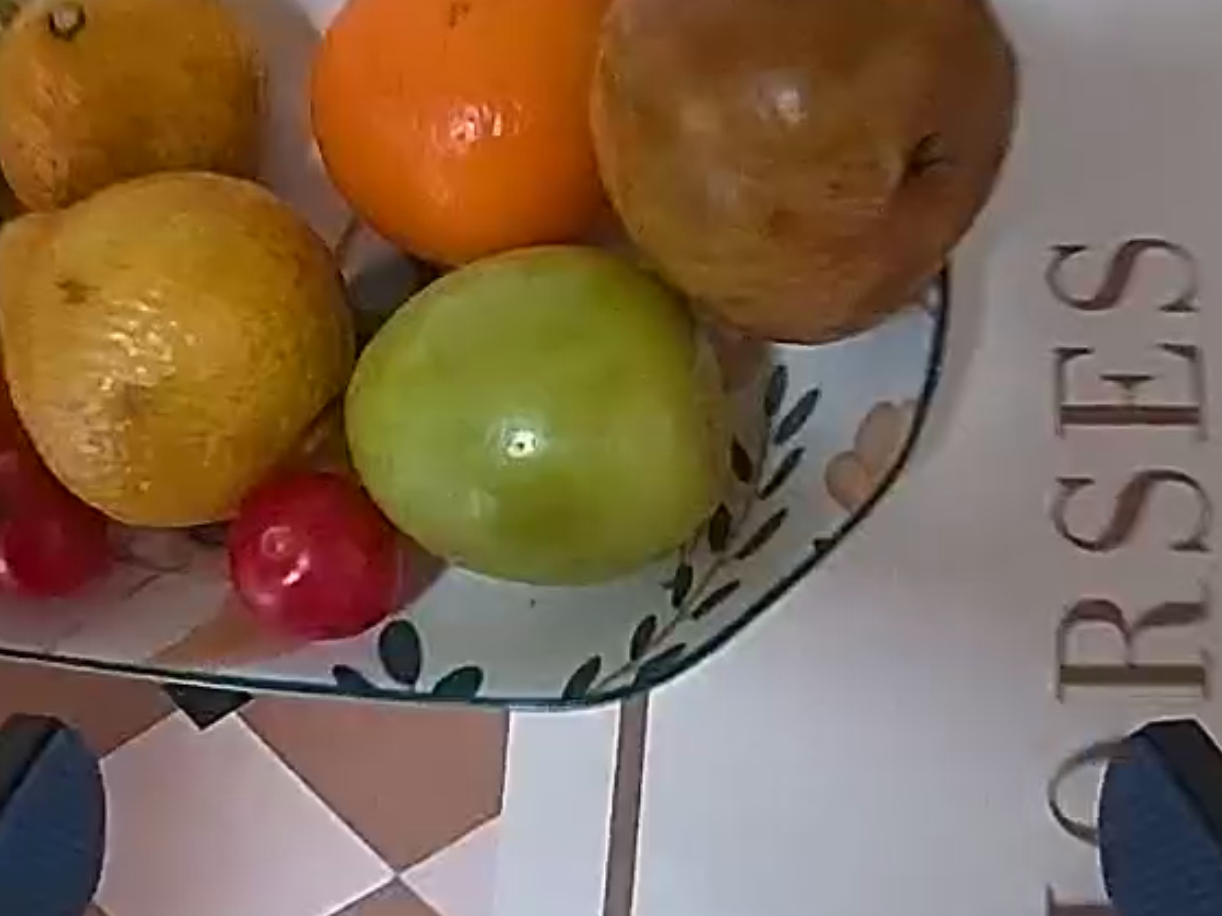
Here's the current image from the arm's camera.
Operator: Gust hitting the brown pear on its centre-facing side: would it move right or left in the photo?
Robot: right
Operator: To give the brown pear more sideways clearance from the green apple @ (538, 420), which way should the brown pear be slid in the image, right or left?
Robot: right
